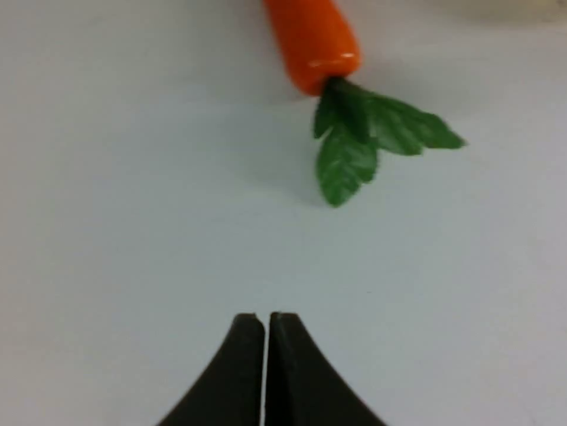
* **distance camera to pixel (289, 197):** 11.8 in
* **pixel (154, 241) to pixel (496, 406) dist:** 8.2 in
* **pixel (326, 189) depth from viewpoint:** 11.5 in
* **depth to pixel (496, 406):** 11.6 in
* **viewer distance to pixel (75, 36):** 12.0 in
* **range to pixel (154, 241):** 11.9 in
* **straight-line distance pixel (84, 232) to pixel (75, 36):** 4.5 in
